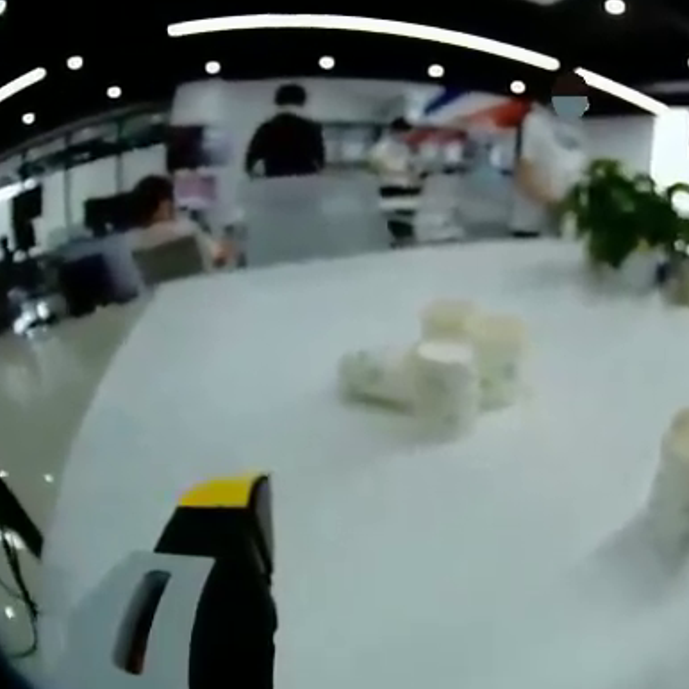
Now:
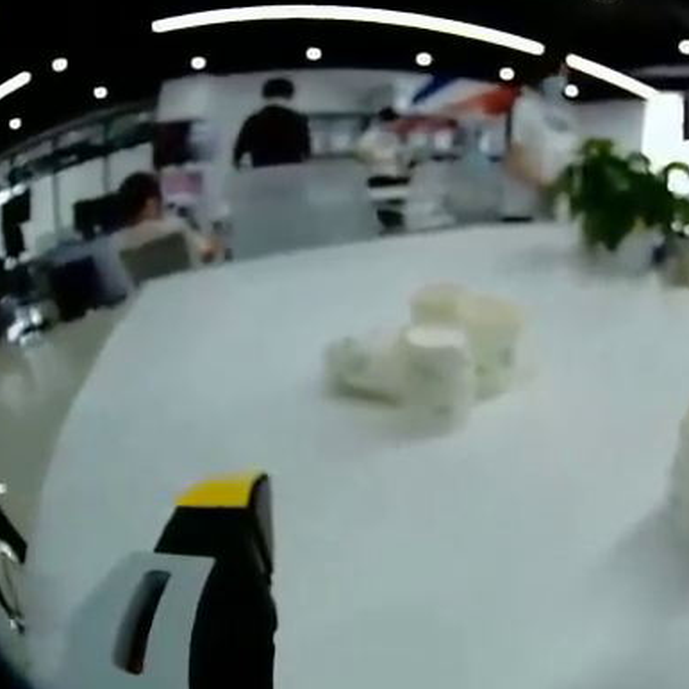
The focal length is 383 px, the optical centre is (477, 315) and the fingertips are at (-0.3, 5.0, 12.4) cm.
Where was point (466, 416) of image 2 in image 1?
[472, 426]
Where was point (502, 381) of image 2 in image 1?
[505, 394]
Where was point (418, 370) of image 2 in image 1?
[428, 381]
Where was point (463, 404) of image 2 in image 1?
[468, 414]
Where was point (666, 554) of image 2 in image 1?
[650, 561]
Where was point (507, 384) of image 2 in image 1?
[511, 397]
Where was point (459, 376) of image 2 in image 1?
[465, 389]
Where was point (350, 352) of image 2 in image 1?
[364, 365]
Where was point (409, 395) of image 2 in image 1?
[419, 404]
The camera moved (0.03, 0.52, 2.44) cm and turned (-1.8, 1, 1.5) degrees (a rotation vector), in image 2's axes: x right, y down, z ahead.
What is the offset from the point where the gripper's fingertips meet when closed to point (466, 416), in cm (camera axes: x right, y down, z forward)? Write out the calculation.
Match in image 1: (472, 426)
Lens distortion: small
Corrected for the turn = (472, 426) rotated by (1.8, -1, -1.5) degrees = (468, 413)
Disparity in y = 413 − 416 = -3 px, too small to triangulate
Depth ≈ 33.2 cm
Right of the camera ≈ -1.0 cm
Down from the camera ≈ 9.0 cm
From the fingertips = (right, down, depth) − fingertips = (-1.0, 9.0, 33.2) − (-0.3, 5.0, 12.4) = (-0.7, 4.0, 20.8) cm
If I closed now, would that point be between the fingertips? no
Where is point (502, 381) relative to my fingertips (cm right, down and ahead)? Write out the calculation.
Match in image 1: (505, 394)
Lens distortion: small
Corrected for the turn = (505, 394) rotated by (1.8, -1, -1.5) degrees = (500, 381)
Disparity in x = 500 − 502 = -2 px, too small to triangulate
Depth ≈ 37.4 cm
Right of the camera = (x − centre x) × depth / focal length = (502 − 477) × 37.4 / 383 = 2.4 cm
Down from the camera = (y − centre y) × depth / focal length = (381 − 315) × 37.4 / 383 = 6.4 cm
From the fingertips = (right, down, depth) − fingertips = (2.4, 6.4, 37.4) − (-0.3, 5.0, 12.4) = (2.7, 1.4, 25.0) cm
If I closed now, would that point be between the fingertips? no
